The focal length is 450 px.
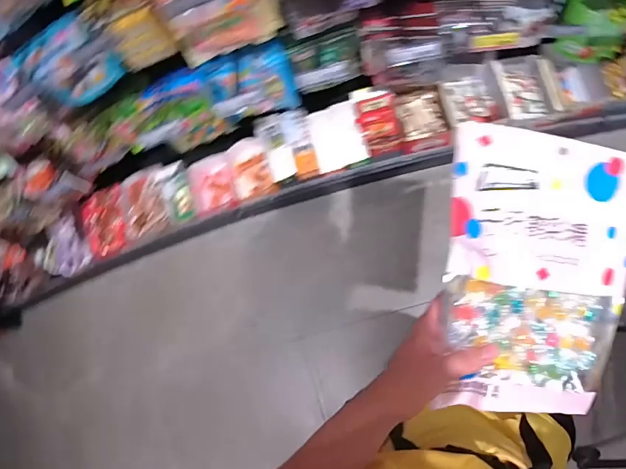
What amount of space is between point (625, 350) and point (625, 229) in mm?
1142

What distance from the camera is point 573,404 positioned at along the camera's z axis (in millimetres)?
347

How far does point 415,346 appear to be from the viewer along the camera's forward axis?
36.7 centimetres

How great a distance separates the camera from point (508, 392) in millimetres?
354

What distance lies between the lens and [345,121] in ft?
4.163

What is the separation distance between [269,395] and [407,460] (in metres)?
1.127

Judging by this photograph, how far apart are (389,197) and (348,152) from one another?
0.713 feet

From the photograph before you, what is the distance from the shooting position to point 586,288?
32.5 centimetres

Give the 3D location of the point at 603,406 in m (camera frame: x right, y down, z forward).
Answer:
(0.922, 0.540, 1.156)

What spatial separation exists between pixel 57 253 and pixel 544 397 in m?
1.578

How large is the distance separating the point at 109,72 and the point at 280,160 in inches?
24.24

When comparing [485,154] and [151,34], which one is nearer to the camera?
[485,154]

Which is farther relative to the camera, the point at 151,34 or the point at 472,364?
the point at 151,34

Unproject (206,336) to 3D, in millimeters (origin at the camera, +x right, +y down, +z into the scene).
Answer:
(-373, 332, 1496)

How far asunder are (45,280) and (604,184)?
1773 mm

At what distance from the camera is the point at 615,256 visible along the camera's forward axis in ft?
1.046

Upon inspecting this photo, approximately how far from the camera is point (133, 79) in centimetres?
103.0

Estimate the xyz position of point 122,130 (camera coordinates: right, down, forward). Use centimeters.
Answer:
(-50.7, -28.1, 109.5)

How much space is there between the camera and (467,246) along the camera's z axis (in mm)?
350

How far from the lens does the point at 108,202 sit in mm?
1398
